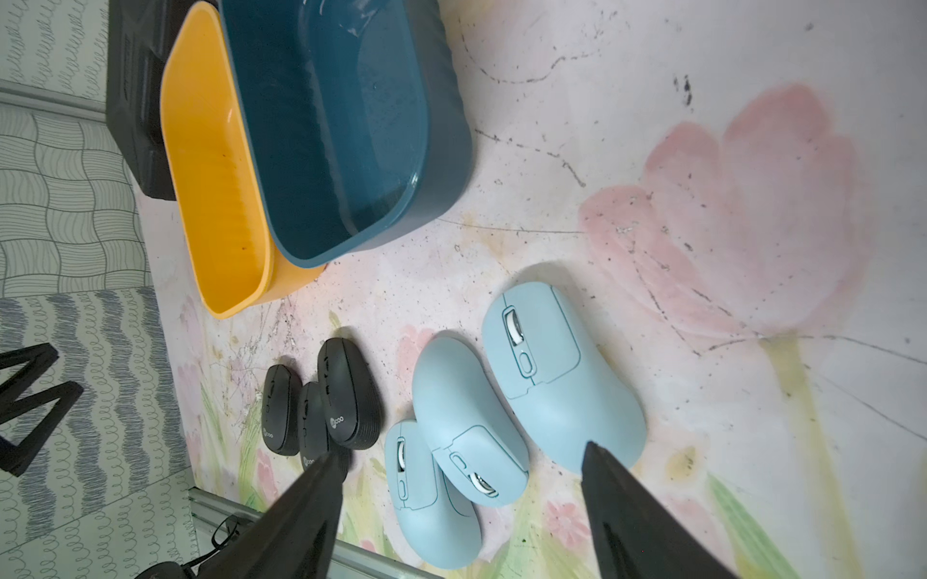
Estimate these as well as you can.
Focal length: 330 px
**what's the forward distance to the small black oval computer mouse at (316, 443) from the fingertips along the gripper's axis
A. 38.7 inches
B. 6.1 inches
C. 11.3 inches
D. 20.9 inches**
B. 6.1 inches

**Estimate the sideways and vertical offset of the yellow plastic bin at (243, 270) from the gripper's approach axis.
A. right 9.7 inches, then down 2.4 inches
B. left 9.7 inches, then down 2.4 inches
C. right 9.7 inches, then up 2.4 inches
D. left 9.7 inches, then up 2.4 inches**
B. left 9.7 inches, then down 2.4 inches

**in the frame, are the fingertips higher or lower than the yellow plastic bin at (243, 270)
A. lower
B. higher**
A. lower

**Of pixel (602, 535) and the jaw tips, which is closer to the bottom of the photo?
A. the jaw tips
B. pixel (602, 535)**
B. pixel (602, 535)

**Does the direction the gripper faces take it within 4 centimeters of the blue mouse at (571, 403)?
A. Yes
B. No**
B. No

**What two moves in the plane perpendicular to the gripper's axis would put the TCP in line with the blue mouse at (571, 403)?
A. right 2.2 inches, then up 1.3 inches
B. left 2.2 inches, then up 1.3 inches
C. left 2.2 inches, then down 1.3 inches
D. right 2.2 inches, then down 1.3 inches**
D. right 2.2 inches, then down 1.3 inches

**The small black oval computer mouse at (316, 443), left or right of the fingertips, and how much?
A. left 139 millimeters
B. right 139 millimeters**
A. left 139 millimeters

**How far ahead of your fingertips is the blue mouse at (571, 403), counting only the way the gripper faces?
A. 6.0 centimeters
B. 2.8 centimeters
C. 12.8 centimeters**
A. 6.0 centimeters

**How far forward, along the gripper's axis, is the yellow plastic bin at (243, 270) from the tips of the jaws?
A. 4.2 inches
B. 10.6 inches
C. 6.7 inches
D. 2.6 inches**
B. 10.6 inches

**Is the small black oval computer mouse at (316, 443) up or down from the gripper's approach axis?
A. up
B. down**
B. down

